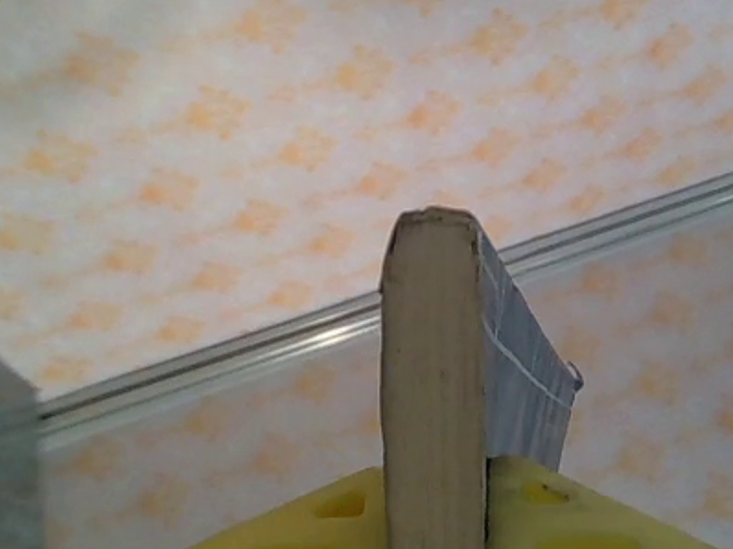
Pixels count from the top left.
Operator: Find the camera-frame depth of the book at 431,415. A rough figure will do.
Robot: 65 millimeters
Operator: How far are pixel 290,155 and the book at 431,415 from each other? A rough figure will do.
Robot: 608 millimeters
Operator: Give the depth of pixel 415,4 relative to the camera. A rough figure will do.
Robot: 560 millimeters
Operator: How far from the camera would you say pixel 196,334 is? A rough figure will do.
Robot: 846 millimeters
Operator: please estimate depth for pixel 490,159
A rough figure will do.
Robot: 748 millimeters
